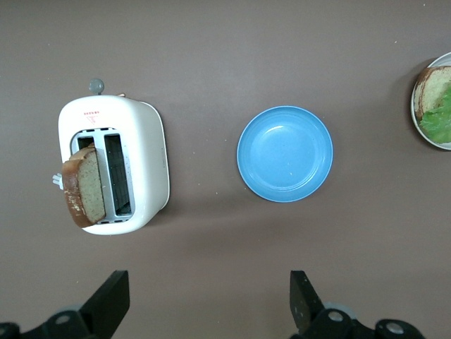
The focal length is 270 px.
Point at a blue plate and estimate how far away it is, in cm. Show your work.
Location: (285, 154)
Opposite edges: (236, 154), (333, 154)
Size in pixels = 333 − 236 = 97 px
True size ≈ 20.1 cm
Distance from the camera = focal length × true size ÷ size in pixels = 270 × 20.1 ÷ 97 = 55.9 cm
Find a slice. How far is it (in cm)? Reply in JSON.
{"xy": [81, 187], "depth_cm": 36.5}
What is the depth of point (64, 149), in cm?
41.9
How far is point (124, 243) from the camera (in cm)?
61.1
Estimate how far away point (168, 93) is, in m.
0.565
